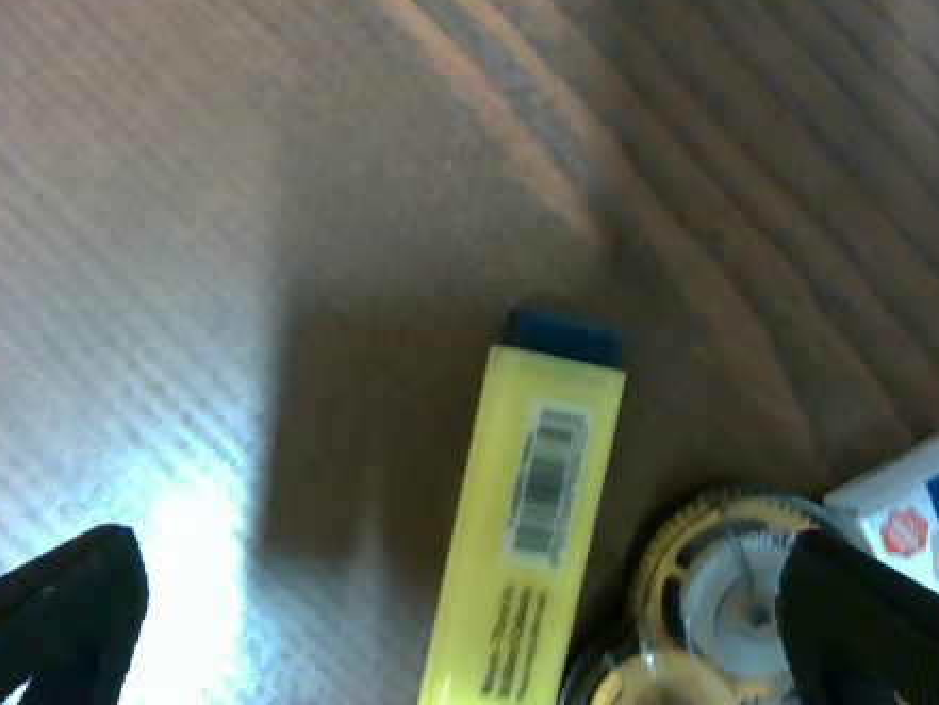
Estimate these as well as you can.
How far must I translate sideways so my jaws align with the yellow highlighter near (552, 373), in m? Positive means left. -0.02
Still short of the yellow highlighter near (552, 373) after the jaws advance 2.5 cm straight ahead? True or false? true
